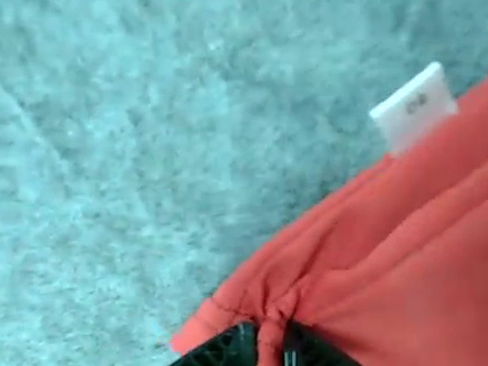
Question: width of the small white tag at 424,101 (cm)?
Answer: 1.1

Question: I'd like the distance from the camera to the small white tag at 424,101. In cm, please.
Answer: 10.6

